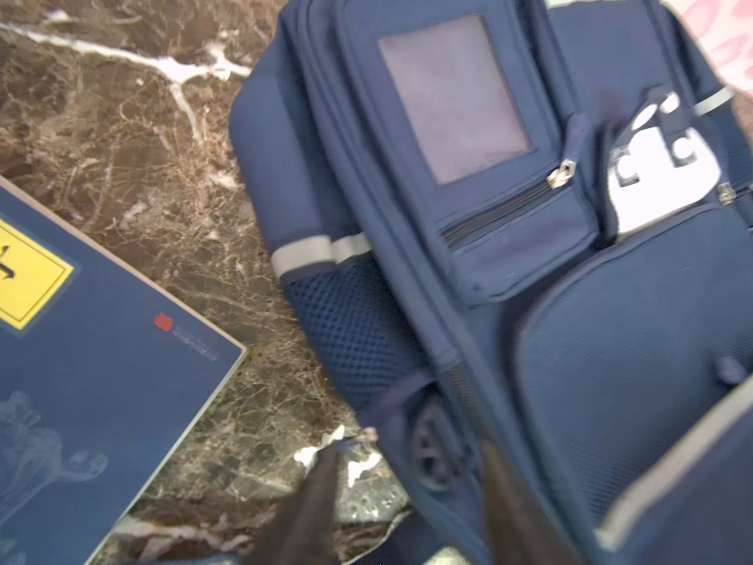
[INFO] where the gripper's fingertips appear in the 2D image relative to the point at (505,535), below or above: above
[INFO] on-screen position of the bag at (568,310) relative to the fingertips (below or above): above
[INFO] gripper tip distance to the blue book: 13.9 cm
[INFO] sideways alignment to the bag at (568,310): 8.5 cm to the right
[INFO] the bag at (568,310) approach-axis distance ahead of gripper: 7.7 cm
